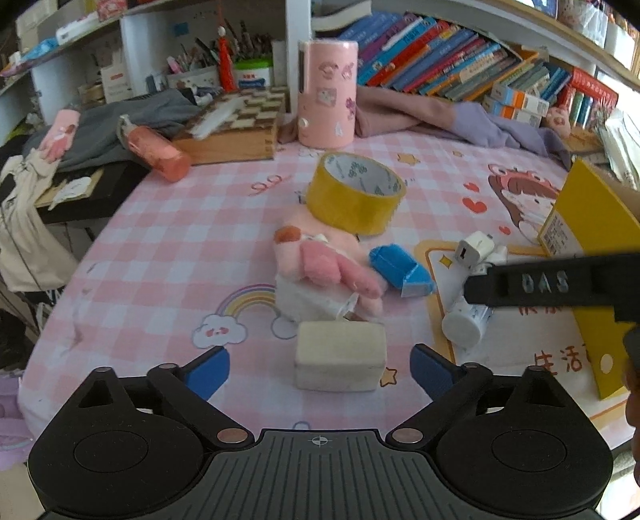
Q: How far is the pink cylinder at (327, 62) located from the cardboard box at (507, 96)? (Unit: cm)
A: about 40.9 centimetres
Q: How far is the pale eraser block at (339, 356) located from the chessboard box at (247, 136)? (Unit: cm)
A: about 31.2 centimetres
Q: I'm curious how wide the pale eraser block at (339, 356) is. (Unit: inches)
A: about 1.9 inches
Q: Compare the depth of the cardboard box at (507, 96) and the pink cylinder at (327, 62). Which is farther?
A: the cardboard box
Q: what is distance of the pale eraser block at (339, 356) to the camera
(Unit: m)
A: about 0.155 metres
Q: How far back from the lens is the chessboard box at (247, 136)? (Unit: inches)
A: about 13.7 inches
